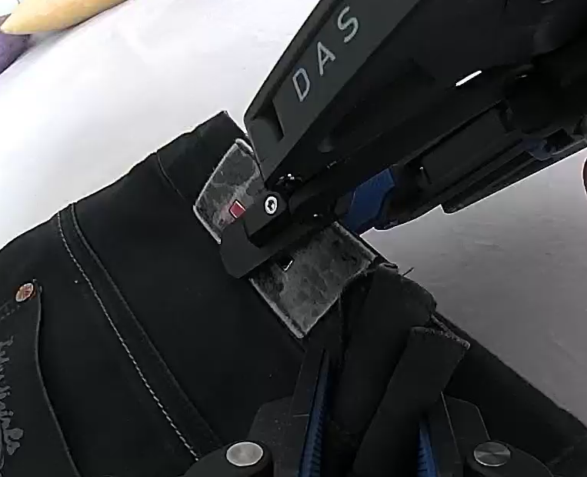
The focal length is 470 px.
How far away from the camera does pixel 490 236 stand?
0.192 m

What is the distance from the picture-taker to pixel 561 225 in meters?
0.183

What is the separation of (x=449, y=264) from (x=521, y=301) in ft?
0.117

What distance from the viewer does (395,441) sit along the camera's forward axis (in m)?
0.095

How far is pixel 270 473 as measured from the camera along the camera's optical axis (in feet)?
0.261

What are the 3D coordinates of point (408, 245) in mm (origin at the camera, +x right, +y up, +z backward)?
(50, -3, -204)

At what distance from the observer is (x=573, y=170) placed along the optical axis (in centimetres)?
20.1

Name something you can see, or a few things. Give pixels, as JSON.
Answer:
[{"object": "black pants", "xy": [89, 361]}]

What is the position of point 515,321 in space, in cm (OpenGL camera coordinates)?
(8.2, -3.2, -16.2)

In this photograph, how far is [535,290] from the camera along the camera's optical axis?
0.167 meters

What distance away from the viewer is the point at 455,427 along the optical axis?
88mm

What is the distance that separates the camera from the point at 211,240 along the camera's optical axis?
0.658 ft
